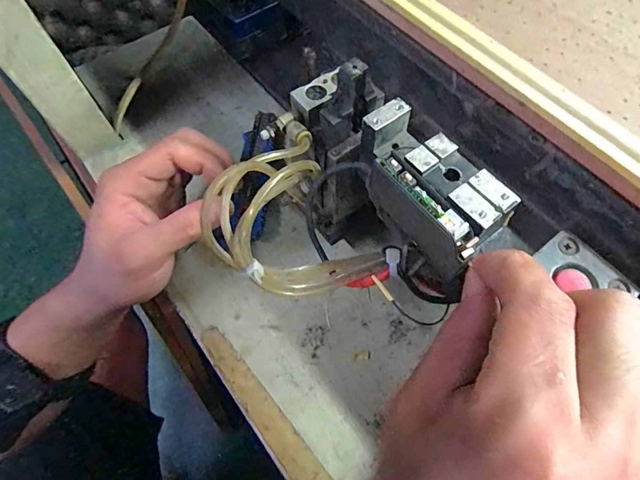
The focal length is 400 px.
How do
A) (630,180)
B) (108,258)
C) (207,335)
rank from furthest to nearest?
(207,335)
(108,258)
(630,180)

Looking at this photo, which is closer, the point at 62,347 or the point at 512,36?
the point at 512,36

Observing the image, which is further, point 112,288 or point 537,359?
point 112,288

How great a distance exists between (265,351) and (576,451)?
23.1cm

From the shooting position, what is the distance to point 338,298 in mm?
322

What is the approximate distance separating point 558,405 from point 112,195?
0.261 meters

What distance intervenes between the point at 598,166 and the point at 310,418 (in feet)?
0.764

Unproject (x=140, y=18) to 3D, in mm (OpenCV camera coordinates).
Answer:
(-241, -300, 559)

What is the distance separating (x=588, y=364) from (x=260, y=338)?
23.4 centimetres

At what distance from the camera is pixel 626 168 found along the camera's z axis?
160 mm

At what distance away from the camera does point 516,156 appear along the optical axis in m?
0.191

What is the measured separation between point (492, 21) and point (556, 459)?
0.199 m

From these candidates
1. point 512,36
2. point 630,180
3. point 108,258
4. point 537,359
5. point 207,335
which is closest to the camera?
point 537,359

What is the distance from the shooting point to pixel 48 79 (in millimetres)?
335

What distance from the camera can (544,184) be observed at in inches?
7.27

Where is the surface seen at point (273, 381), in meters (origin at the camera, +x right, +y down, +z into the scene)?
(-0.033, 0.104, 0.296)

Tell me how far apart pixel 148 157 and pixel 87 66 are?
283 mm

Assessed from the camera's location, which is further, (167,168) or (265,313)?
(265,313)

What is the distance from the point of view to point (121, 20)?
0.549m

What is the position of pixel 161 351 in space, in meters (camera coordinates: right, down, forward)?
(-0.372, 0.263, 0.973)

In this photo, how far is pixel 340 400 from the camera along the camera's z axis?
11.23 inches

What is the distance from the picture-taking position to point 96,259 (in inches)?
10.45

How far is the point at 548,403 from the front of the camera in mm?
109
